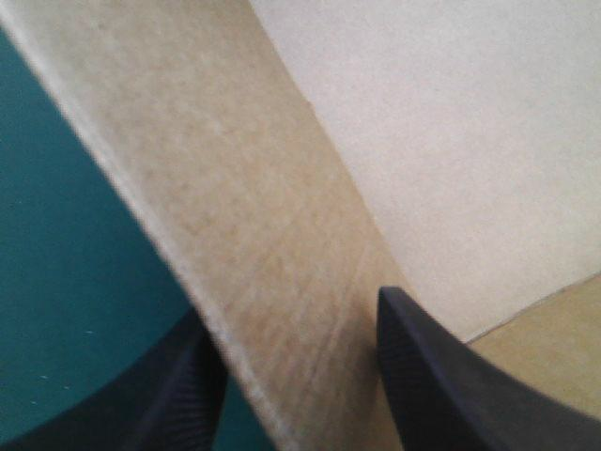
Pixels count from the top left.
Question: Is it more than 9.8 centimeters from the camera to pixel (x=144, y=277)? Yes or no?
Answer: Yes

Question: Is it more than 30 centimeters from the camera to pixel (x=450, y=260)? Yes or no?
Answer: No

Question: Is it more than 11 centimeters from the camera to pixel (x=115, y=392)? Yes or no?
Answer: No

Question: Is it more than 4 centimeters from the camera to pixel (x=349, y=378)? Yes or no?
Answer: Yes

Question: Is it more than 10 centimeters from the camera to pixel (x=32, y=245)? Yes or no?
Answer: Yes

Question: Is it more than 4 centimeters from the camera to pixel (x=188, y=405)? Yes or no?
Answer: Yes

